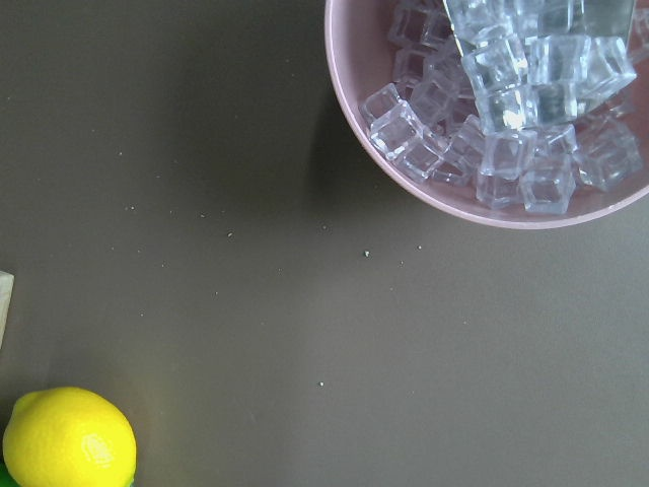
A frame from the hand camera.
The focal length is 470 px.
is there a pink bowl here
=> Yes
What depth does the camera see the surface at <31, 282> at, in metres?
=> Along the camera's viewing axis, the surface at <31, 282> is 0.347 m out.
